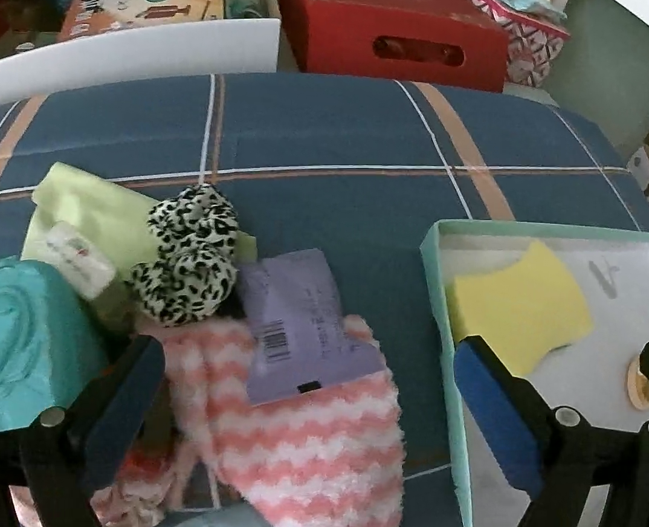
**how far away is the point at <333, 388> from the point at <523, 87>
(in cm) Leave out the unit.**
70.6

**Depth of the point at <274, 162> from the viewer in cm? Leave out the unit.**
27.1

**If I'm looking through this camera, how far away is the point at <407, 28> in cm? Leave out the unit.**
42.2

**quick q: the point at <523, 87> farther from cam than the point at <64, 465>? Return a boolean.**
true

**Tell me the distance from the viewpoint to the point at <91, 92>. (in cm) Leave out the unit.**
29.4

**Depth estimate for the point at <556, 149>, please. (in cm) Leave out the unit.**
35.1

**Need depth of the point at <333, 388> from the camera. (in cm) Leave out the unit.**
16.8

